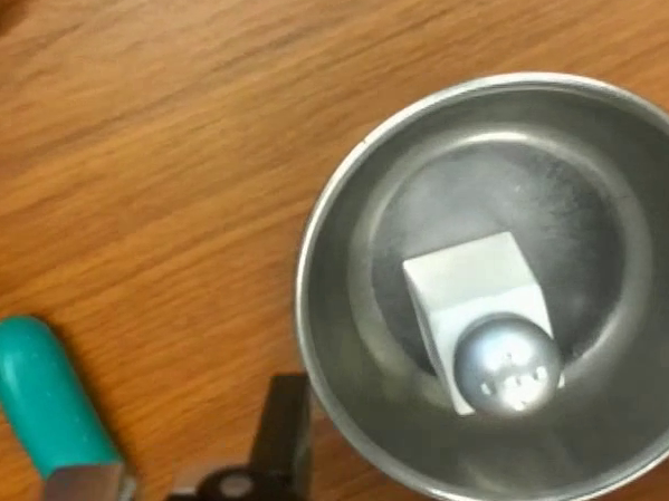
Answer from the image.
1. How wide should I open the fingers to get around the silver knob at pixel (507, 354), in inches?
Around 1.2 inches.
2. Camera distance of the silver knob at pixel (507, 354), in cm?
Around 22.0 centimeters.
